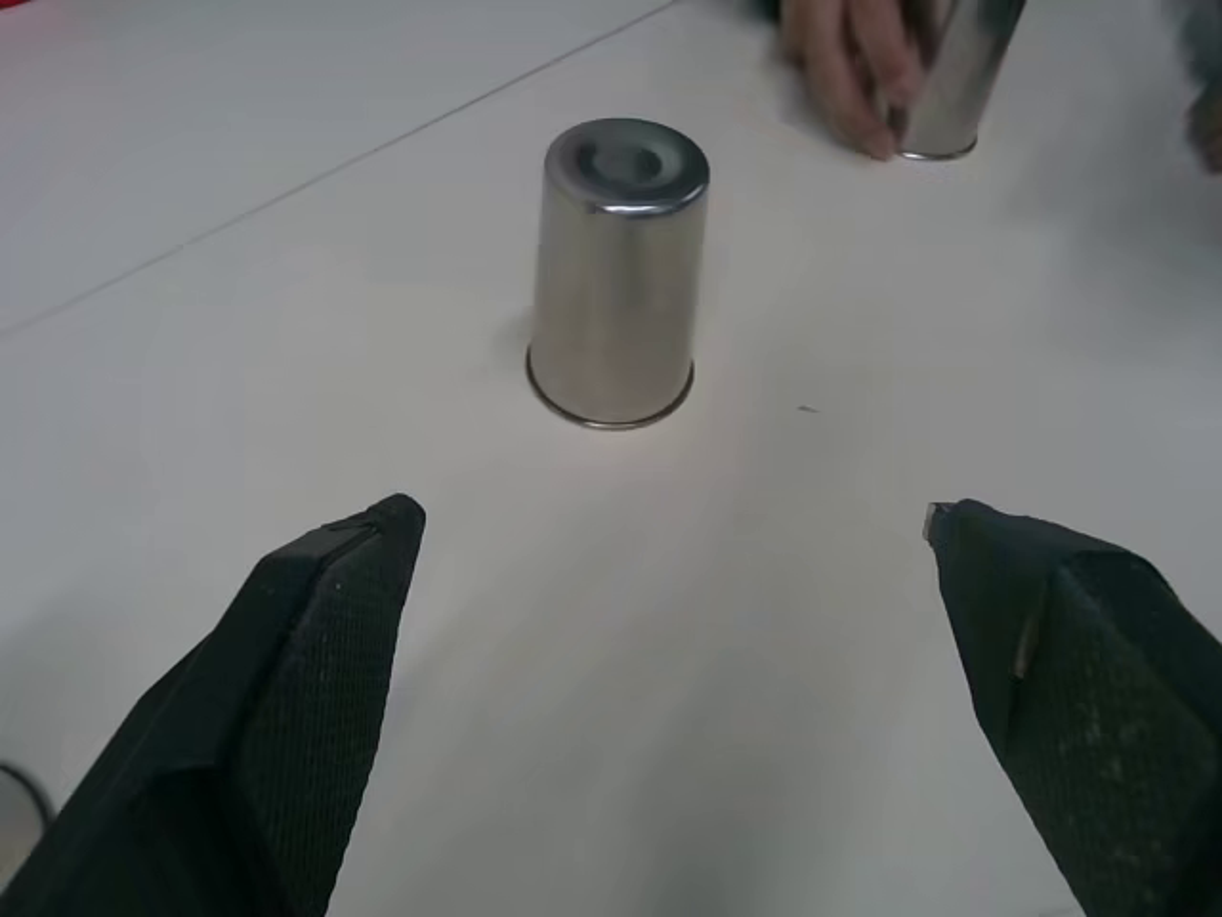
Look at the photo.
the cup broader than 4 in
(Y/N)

N.

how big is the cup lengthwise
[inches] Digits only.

3.8

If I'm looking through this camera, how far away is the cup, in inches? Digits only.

8.6

